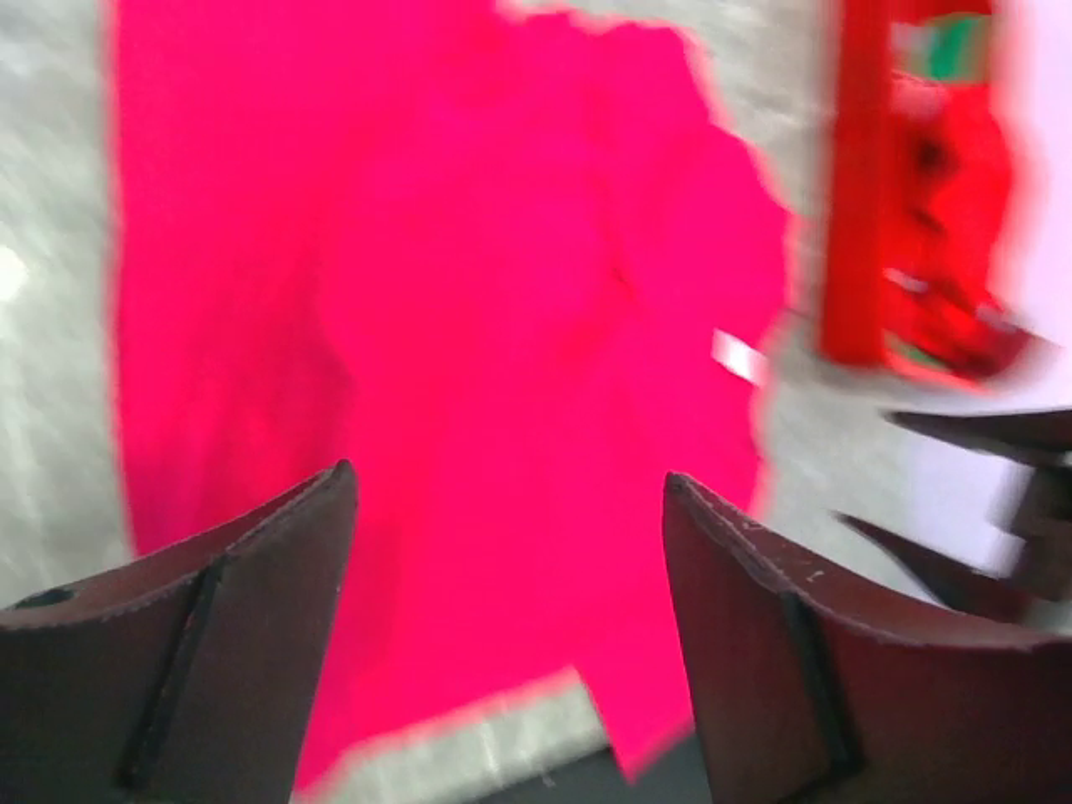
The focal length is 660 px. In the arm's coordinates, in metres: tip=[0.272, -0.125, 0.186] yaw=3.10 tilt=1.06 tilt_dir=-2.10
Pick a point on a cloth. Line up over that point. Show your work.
Cloth: pixel (444, 242)
Spot straight below the gripper: (271, 443)
Gap right in the image ≈ 0.085 m
Gap up in the image ≈ 0.100 m
Image right, in the arm's axes = (cos(yaw), sin(yaw)) = (cos(3.10), sin(3.10)) = (-0.999, 0.042)
Image up, in the arm's axes = (-sin(yaw), cos(yaw)) = (-0.042, -0.999)
Move = gap right · image right + gap up · image up = 0.085 · (-0.999, 0.042) + 0.100 · (-0.042, -0.999) = (-0.089, -0.096) m
New position = tip + move = (0.272, -0.125) + (-0.089, -0.096) = (0.183, -0.221) m
Length of the move = √((-0.089)² + (-0.096)²) = 0.131 m
Lined up before moving (within 0.02 m)? 0.131 ≥ 0.02, so no
